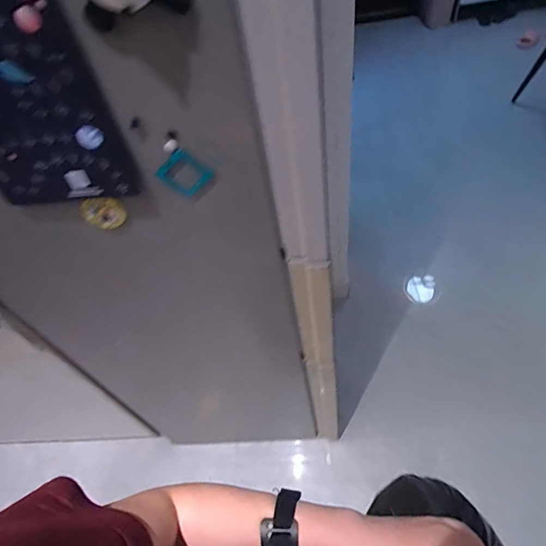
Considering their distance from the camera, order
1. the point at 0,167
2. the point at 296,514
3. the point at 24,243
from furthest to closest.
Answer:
the point at 24,243 → the point at 0,167 → the point at 296,514

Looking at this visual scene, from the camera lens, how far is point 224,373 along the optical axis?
148.6 centimetres

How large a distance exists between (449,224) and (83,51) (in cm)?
175.0

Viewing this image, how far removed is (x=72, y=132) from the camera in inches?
17.06

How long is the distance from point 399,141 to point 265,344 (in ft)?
4.55

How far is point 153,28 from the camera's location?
1.139 feet

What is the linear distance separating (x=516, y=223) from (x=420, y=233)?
0.43 m

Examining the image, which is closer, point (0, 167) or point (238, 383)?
point (0, 167)

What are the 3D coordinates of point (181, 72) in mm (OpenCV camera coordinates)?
(-93, -203, 383)

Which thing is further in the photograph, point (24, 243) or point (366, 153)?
point (366, 153)

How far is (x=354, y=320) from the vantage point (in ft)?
5.29

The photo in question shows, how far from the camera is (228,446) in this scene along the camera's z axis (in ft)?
4.55

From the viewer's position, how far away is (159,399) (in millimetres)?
1421

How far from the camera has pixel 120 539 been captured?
0.28 meters

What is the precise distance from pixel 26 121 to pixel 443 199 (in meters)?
1.82

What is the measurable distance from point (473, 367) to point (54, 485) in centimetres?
180.8

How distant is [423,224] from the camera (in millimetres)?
1795

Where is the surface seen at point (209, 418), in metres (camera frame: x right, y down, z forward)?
(-0.258, 0.590, 1.540)

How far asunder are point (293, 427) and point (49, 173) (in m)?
1.32

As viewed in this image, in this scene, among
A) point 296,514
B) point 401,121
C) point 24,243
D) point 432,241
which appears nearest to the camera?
point 296,514

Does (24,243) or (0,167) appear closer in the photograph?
(0,167)

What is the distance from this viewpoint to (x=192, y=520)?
36.9 centimetres

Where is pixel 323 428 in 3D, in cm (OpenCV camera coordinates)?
(18.1, 55.0, 134.6)
